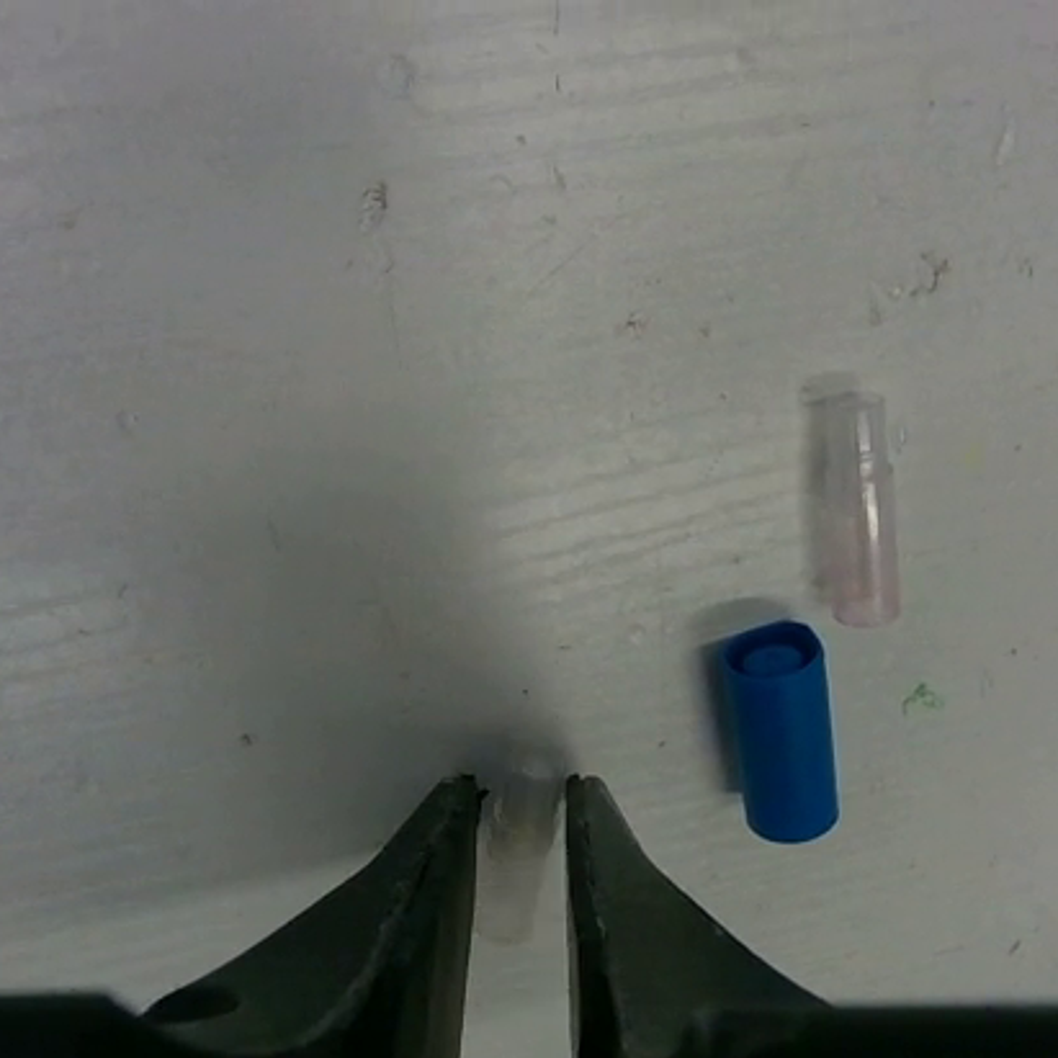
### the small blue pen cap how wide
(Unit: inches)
0.5

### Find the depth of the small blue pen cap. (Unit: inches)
5.7

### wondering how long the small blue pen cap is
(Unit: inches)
1.3

